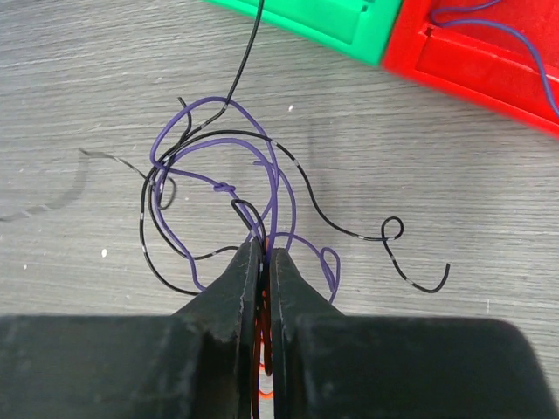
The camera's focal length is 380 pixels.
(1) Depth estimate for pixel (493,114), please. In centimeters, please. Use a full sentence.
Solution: Pixel (493,114) appears at a camera distance of 20.3 cm.
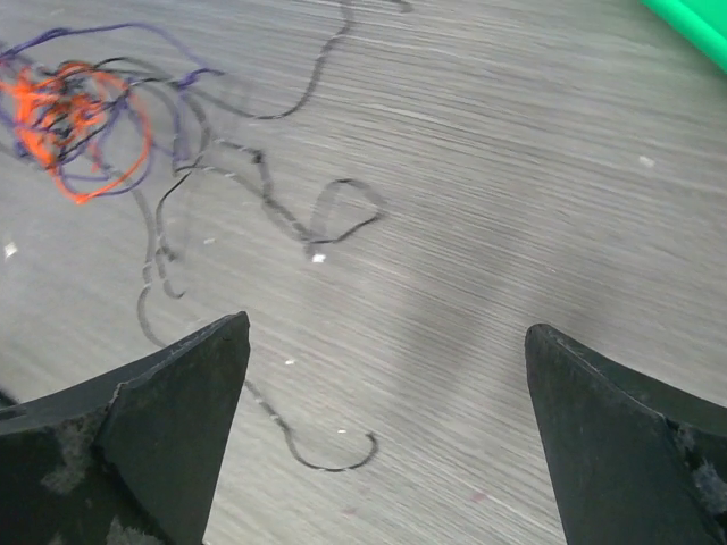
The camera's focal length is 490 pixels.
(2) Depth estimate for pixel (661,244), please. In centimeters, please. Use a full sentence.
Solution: Pixel (661,244) appears at a camera distance of 20.9 cm.
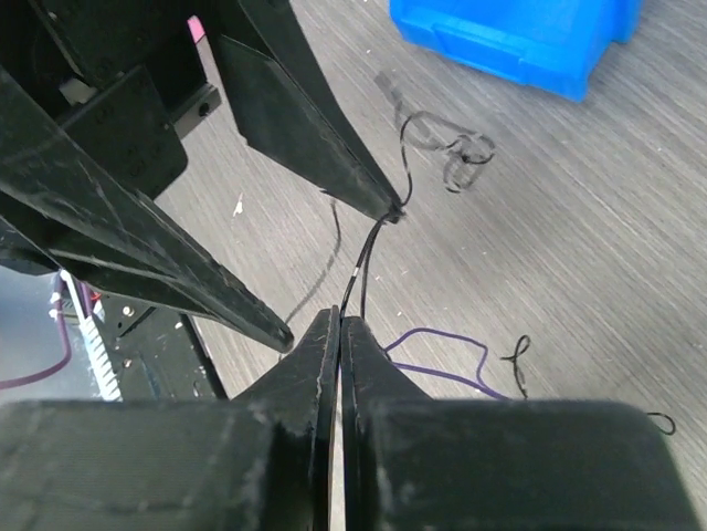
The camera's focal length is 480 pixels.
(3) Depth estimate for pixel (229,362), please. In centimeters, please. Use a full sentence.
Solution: Pixel (229,362) appears at a camera distance of 43.1 cm.
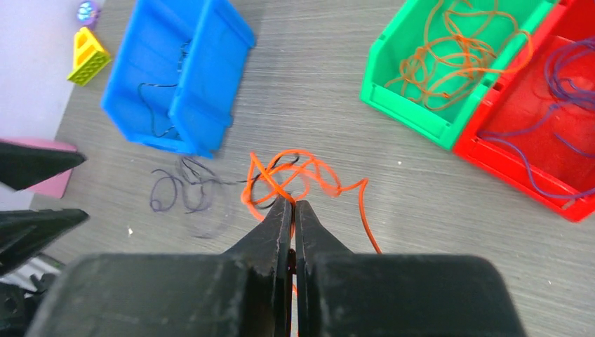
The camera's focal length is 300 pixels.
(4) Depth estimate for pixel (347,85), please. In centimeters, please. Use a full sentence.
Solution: Pixel (347,85) appears at a camera distance of 41.1 cm.
